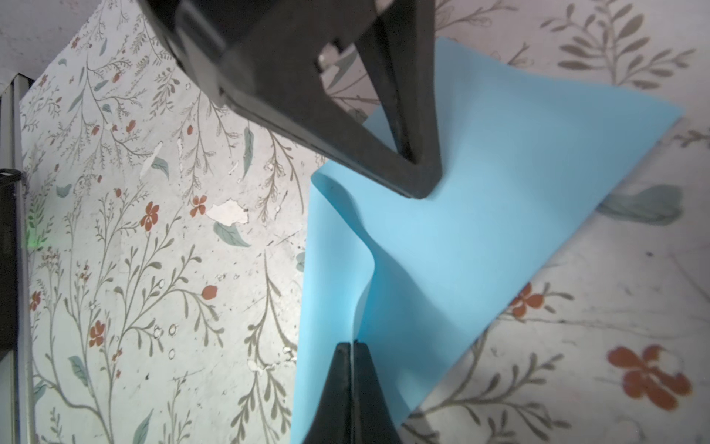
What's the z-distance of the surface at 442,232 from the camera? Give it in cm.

The camera is 10.3 cm from the surface at 442,232.

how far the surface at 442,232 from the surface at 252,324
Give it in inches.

My estimate is 3.9 in.

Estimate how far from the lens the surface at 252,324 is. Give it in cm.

12.4 cm.

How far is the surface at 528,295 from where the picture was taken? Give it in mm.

I'd estimate 88 mm.

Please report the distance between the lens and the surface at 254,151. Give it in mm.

I'd estimate 154 mm.

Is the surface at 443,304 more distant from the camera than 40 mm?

yes

